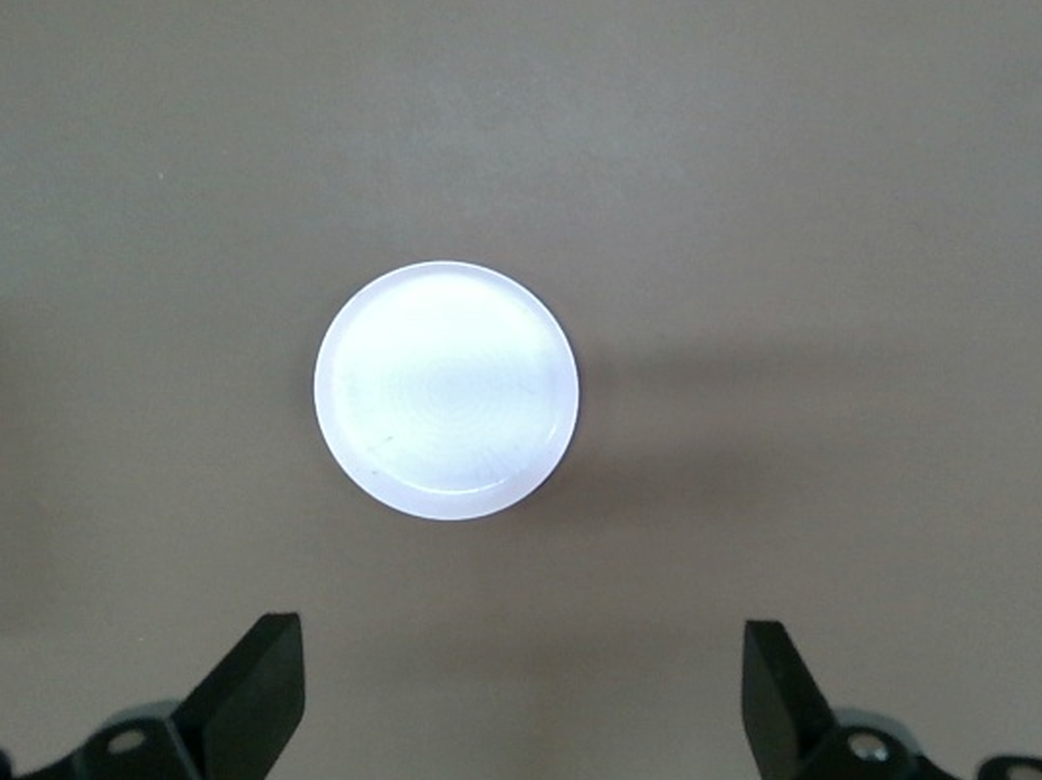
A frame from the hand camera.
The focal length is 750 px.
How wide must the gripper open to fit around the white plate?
Approx. 0.184 meters

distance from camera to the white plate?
Approx. 0.537 meters

